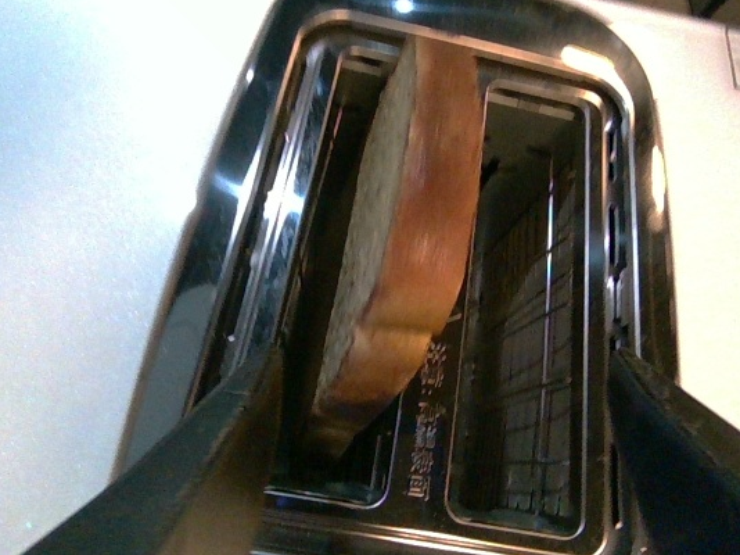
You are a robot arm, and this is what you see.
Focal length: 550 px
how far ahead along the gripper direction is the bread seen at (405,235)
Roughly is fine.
Looking down the gripper's axis, the fingertips are behind the bread seen at (405,235) by 3 centimeters.
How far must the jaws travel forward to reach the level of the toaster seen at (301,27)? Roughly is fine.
Only counting the approach direction, the toaster seen at (301,27) is forward of the fingertip plane by 13 centimeters.
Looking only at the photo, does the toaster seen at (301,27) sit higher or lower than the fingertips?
The toaster seen at (301,27) is higher in the photo.
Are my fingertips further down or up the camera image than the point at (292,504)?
The fingertips are further up in the camera image.
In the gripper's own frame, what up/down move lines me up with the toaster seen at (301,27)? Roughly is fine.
The up/down move of the end effector in its own frame that lines it up with the toaster seen at (301,27) is 4 centimeters up.
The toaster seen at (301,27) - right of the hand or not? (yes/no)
no
